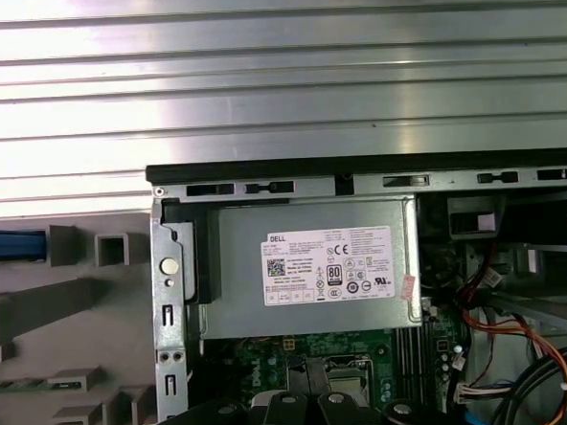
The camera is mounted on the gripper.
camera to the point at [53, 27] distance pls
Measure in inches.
15.3 inches

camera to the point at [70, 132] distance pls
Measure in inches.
15.1 inches

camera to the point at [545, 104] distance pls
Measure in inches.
15.6 inches

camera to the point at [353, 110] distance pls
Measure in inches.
15.4 inches

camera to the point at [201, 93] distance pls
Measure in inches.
15.3 inches

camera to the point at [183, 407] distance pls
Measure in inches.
7.8 inches

